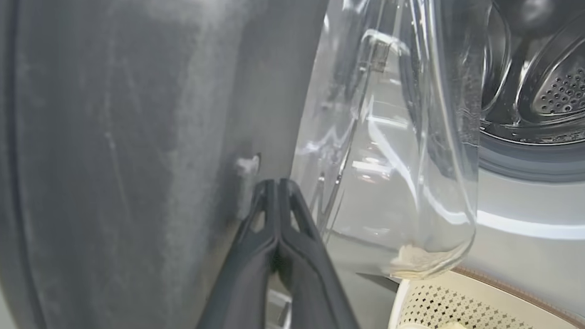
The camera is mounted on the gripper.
whether the surface at <483, 236> is farther from the viewer than the surface at <583, 163>
True or false? -> True
Calculate the distance from the surface at <531, 316> to the surface at <456, 278>. -> 11.3 cm
For this image, determine the depth of the surface at <508, 193>. -> 50.0 cm
what is distance of the surface at <531, 316> to the camera -> 54.0 cm
Give me the range from the camera to the surface at <491, 232>. -> 52.3 cm
So how far away from us is the surface at <558, 247> in this picture? -> 48.4 cm
